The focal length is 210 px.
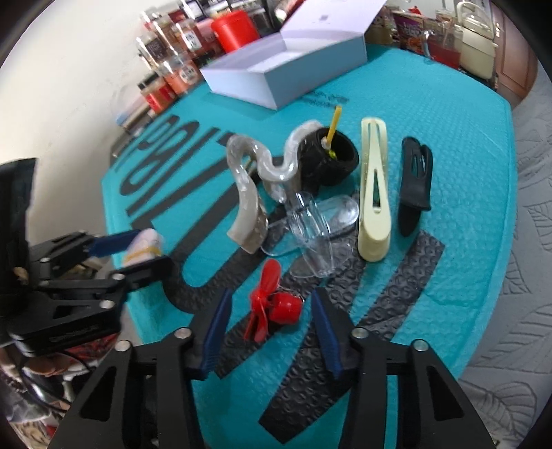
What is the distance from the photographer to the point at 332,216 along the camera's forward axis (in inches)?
5.86

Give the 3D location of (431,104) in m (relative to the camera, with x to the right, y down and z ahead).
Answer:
(0.200, -0.164, 0.170)

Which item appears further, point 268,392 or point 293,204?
point 293,204

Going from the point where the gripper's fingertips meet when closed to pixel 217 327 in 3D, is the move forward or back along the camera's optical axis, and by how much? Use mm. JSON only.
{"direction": "back", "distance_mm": 42}

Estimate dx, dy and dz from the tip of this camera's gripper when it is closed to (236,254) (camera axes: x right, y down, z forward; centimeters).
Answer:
(-2.8, -2.2, 3.6)

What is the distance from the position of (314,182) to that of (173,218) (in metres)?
0.15

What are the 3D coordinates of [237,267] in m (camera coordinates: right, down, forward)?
(-0.025, 0.024, 0.160)

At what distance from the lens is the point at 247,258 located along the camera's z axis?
16.0cm

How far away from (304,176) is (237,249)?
7.7 centimetres

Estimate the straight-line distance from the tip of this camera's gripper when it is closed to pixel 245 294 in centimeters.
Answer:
2.7

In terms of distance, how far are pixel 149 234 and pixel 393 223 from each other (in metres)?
0.20

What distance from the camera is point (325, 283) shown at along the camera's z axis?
13.4 cm

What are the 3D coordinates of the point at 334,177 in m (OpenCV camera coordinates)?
(0.046, -0.043, 0.147)

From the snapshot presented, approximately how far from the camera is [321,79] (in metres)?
0.24

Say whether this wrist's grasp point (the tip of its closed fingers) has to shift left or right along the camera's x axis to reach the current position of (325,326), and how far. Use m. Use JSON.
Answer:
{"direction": "right", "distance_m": 0.023}

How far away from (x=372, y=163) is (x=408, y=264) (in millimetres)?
78

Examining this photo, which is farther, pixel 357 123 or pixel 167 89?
pixel 167 89

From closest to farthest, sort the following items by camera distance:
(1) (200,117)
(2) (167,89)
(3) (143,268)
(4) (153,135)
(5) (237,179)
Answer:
(3) (143,268) < (5) (237,179) < (1) (200,117) < (4) (153,135) < (2) (167,89)

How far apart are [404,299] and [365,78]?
0.994ft

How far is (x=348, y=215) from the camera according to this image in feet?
0.48

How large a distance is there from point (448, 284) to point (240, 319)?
14.7 centimetres

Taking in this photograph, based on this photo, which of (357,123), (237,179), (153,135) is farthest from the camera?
(153,135)

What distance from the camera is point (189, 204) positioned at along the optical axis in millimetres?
209

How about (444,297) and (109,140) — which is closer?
(444,297)

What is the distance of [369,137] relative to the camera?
0.457ft

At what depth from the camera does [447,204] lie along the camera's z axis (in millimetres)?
125

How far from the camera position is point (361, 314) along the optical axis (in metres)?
0.12
